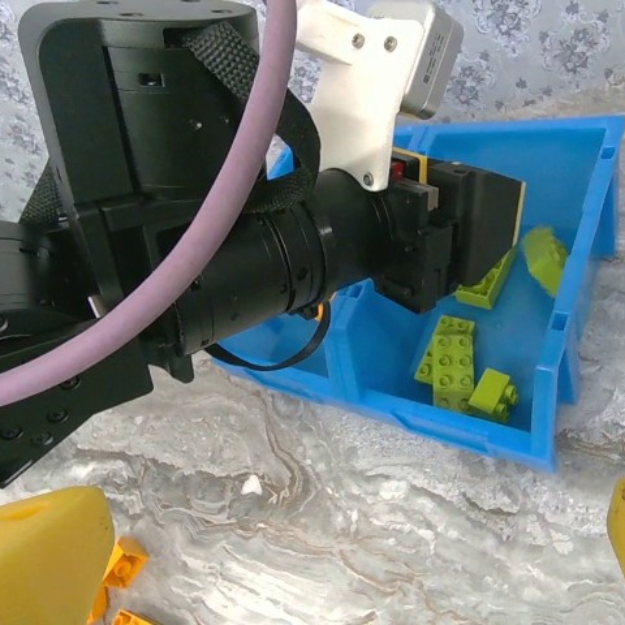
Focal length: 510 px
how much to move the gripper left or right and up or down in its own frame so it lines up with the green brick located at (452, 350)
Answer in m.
Right: 0.081 metres and down: 0.136 metres.
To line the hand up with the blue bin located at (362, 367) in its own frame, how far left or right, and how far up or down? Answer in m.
Right: 0.006 metres and down: 0.128 metres.
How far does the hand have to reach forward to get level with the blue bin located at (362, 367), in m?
About 0.258 metres.
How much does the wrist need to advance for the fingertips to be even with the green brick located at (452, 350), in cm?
About 29.8 centimetres.
